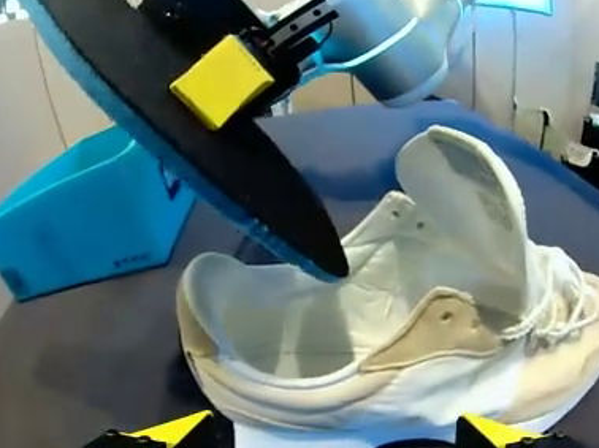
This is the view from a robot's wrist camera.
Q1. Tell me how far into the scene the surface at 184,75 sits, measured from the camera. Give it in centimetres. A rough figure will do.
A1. 9

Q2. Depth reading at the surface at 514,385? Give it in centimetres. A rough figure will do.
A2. 13

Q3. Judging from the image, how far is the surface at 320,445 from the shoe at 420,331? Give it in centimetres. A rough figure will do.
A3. 10

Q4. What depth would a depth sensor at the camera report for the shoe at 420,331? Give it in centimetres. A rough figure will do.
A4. 11

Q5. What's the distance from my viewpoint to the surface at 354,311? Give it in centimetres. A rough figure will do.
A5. 19

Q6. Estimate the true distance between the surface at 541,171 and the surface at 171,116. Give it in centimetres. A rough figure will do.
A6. 56

